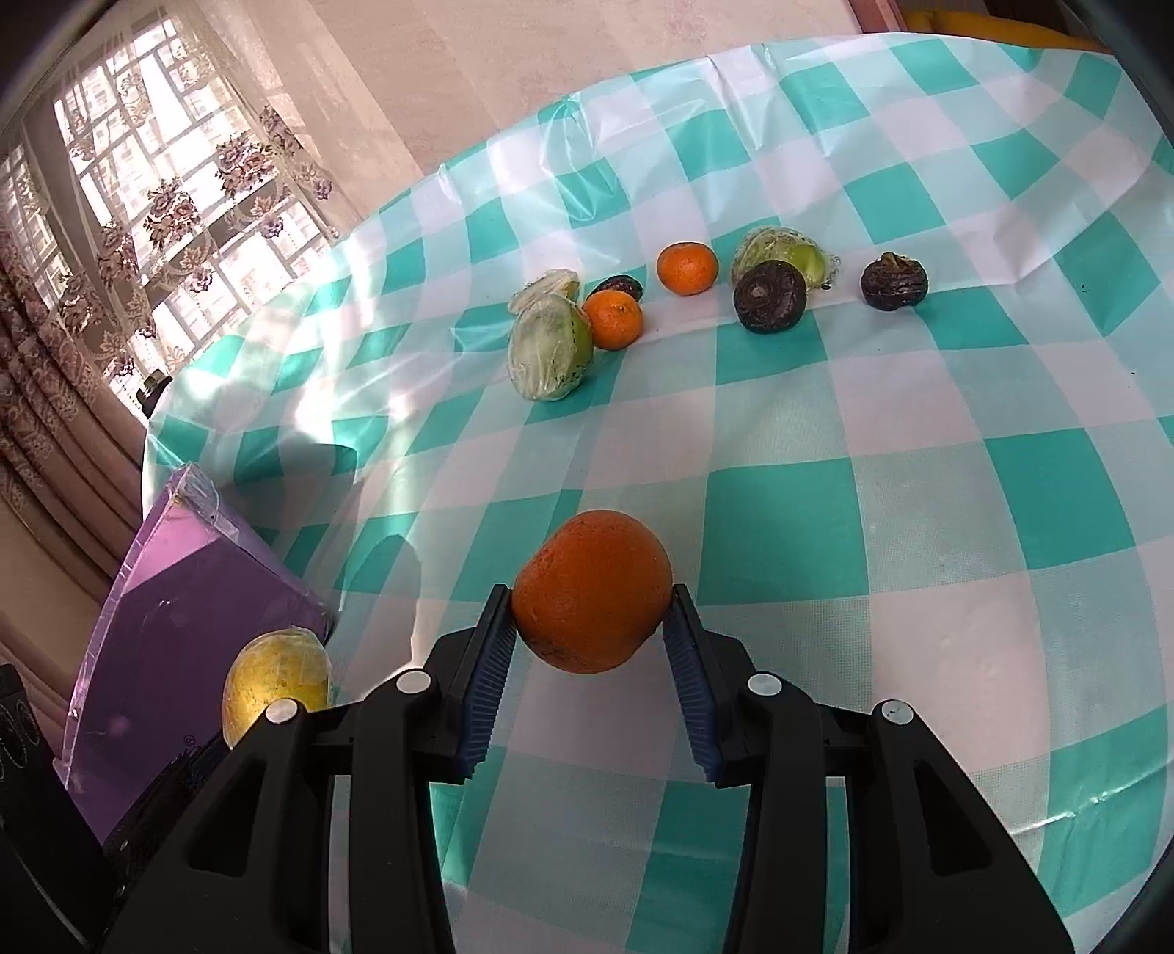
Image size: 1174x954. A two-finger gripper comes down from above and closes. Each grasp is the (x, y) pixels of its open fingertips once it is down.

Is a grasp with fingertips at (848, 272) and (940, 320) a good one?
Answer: Yes

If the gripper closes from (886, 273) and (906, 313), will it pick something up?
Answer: Yes

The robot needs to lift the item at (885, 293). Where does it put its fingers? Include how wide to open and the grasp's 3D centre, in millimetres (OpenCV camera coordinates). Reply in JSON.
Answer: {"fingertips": [[835, 310], [940, 271]], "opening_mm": 83, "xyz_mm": [163, -107, 188]}

